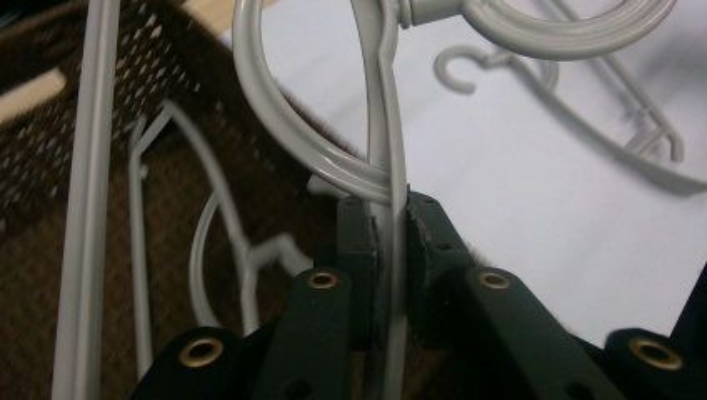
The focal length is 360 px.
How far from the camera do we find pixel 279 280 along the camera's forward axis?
282 mm

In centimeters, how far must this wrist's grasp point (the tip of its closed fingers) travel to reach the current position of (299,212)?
19.8

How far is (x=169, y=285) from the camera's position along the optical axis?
274mm

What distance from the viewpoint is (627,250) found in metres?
0.322

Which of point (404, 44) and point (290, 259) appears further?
point (404, 44)

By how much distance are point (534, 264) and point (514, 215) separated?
1.80 inches

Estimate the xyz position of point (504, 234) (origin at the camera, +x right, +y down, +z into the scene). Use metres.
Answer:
(0.134, 0.030, 0.320)

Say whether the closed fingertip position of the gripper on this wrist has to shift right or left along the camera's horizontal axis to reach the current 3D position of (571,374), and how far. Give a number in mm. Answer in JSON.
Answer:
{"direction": "right", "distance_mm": 19}

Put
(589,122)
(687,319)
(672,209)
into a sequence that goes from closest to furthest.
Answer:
(687,319), (672,209), (589,122)

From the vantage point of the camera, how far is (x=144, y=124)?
1.068 ft

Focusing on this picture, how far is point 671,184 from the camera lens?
349mm

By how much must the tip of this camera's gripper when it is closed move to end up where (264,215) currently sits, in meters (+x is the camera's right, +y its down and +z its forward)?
(-0.084, 0.005, 0.188)

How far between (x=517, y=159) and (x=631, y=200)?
112mm

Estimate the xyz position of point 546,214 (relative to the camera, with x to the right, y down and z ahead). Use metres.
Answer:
(0.177, 0.013, 0.332)

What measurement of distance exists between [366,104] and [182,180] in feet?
0.622

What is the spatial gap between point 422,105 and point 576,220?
0.182 m

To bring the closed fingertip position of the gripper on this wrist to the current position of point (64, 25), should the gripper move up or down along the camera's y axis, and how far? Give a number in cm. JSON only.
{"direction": "up", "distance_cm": 12.3}

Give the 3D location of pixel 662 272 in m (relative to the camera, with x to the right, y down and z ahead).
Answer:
(0.272, 0.063, 0.315)

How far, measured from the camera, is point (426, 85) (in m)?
0.387

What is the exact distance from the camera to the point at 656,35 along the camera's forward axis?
1.444ft

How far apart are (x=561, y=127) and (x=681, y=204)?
130 millimetres

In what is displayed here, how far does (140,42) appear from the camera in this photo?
283 millimetres

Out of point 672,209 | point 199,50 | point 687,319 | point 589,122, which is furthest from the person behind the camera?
point 589,122

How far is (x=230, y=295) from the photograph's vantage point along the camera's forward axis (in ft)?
0.902

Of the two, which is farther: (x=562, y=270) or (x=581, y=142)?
(x=581, y=142)

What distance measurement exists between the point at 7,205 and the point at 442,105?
391mm

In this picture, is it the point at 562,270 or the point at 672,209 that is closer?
the point at 562,270
